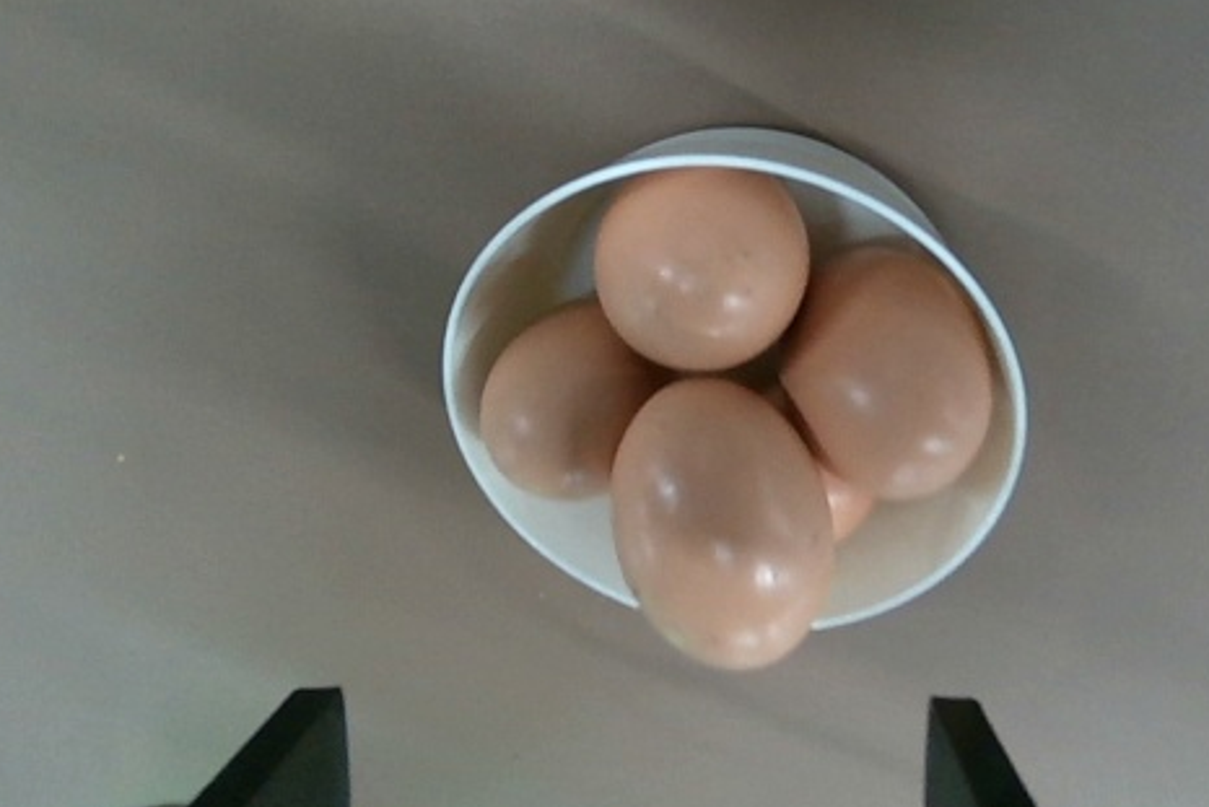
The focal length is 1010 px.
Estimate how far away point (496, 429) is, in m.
0.206
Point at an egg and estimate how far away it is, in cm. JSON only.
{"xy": [719, 502], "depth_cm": 18.8}
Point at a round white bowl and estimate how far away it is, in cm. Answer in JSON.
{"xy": [530, 271], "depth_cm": 21.1}
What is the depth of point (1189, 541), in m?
0.260
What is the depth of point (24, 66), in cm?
23.7
